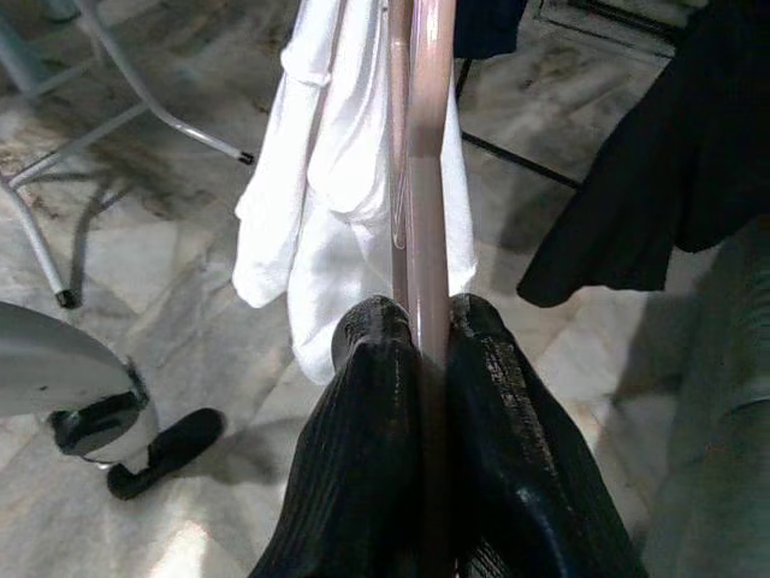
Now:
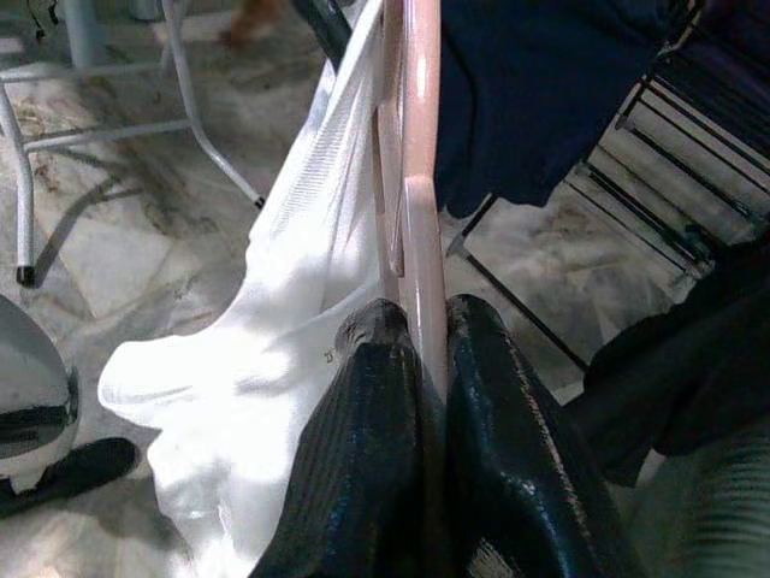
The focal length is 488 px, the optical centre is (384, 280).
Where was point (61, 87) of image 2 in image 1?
[20, 116]
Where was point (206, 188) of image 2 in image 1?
[189, 162]
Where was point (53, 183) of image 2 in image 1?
[53, 210]
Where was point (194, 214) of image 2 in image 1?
[188, 191]
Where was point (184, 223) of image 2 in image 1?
[182, 202]
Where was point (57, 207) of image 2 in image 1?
[65, 231]
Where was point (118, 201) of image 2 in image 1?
[116, 205]
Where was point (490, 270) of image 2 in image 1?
[489, 140]
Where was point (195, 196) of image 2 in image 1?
[182, 174]
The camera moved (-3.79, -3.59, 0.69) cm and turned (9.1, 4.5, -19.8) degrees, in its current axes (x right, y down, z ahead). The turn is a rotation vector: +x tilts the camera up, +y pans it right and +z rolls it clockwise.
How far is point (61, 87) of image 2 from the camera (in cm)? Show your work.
Same point in image 1: (20, 116)
Lens distortion: small
With the camera's turn undone = (20, 116) rotated by (-9.1, -4.5, 19.8) degrees = (48, 73)
Parallax in y = 73 - 87 = -14 px
Pixels from centre = 73 - 280 = -207 px
Depth = (focal length * move down - pixels from centre * move ahead) / parallax = (488 * (-3.59) - (-207) * 0.69) / (-14) = (-1751.92 - (-142.83)) / (-14) = -1609.09 / (-14) = 114.9 cm
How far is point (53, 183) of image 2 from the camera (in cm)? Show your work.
Same point in image 1: (53, 210)
Lens distortion: small
With the camera's turn undone = (53, 210) rotated by (-9.1, -4.5, 19.8) degrees = (37, 168)
Parallax in x = 37 - 53 = -16 px
Pixels from centre = 37 - 384 = -347 px
Depth = (focal length * move right - pixels from centre * move ahead) / parallax = (488 * (-3.79) - (-347) * 0.69) / (-16) = (-1849.52 - (-239.43)) / (-16) = -1610.09 / (-16) = 100.6 cm
